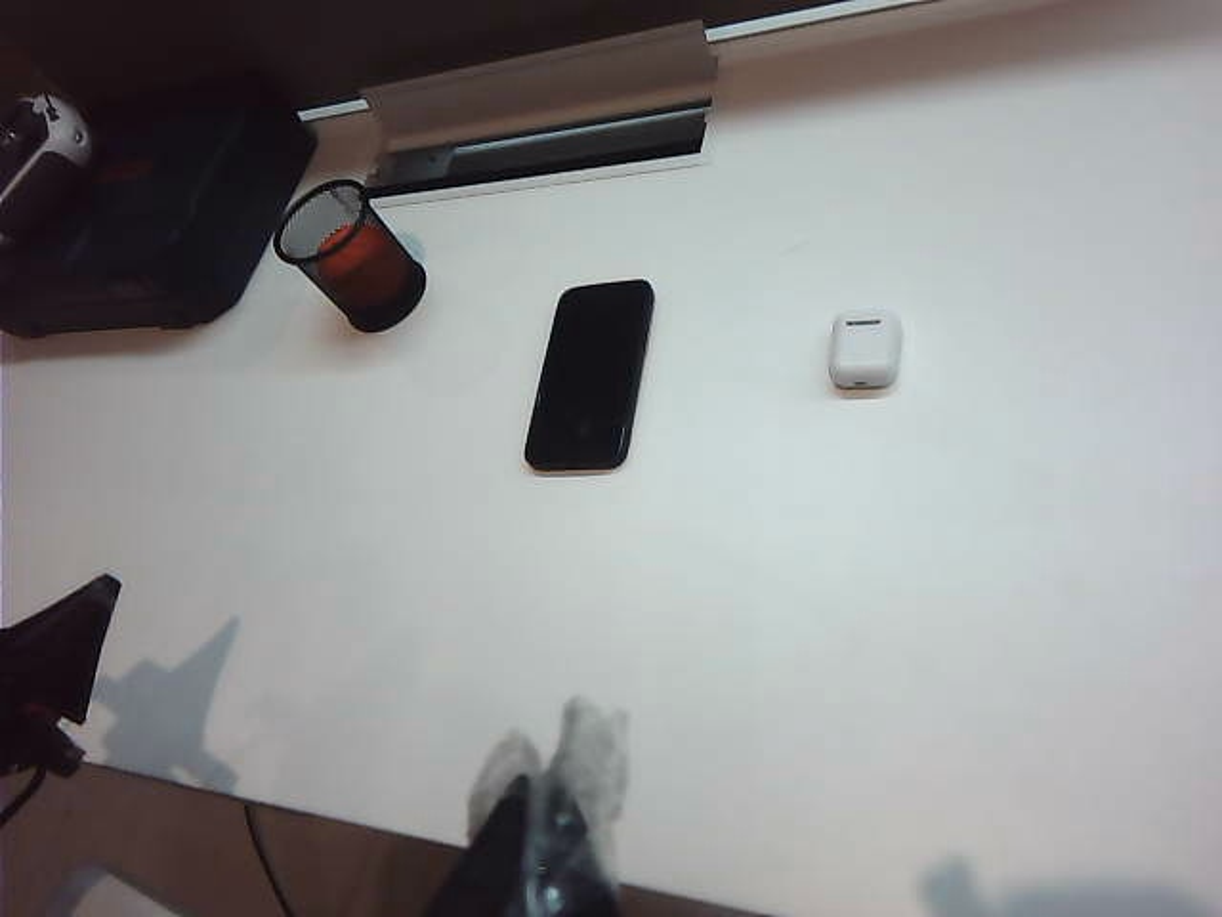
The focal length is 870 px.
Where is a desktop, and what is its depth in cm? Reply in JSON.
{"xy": [993, 574], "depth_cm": 48.8}
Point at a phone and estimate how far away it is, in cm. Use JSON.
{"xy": [590, 373], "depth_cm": 65.3}
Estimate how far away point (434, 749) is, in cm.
56.0
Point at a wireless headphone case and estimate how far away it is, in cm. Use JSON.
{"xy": [867, 350], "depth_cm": 57.0}
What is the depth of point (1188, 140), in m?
0.578
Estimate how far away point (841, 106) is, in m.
0.710
